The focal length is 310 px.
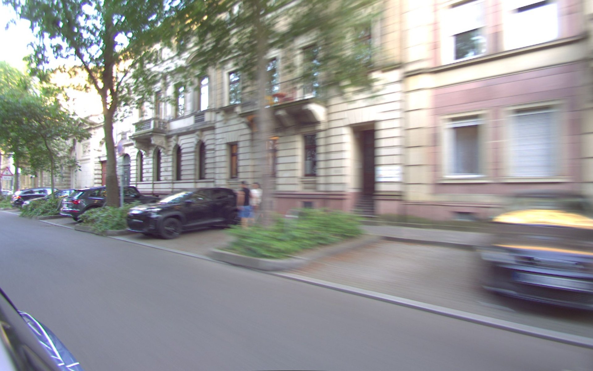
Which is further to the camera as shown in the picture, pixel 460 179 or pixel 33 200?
pixel 33 200

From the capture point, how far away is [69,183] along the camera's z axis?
1317 inches

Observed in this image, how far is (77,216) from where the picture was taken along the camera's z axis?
1343cm

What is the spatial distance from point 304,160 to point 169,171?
10.8m

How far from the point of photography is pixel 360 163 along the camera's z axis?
41.7 feet

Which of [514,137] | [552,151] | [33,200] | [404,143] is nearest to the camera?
[552,151]

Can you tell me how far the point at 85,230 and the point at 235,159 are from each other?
312 inches

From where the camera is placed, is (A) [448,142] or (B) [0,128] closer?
(A) [448,142]

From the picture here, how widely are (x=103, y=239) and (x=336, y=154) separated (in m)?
8.67

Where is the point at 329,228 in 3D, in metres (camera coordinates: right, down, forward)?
(0.96, 1.09, 7.92)

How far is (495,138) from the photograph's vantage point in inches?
353

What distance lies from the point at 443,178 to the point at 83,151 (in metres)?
32.5

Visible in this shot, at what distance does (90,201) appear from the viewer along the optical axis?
45.4 ft

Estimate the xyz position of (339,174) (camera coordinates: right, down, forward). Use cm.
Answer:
(186, -37, 1206)

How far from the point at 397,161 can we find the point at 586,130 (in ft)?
15.6

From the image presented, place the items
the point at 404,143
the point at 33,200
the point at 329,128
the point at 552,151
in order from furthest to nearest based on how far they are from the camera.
the point at 33,200
the point at 329,128
the point at 404,143
the point at 552,151

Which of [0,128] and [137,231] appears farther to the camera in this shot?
[0,128]

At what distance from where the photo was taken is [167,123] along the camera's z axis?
20.5m

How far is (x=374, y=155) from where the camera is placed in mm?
12512

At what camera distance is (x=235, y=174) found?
16617mm

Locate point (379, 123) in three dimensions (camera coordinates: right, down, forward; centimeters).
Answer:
(314, -210, 1103)

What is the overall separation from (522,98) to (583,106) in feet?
4.34

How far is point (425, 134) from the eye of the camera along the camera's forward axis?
33.1ft
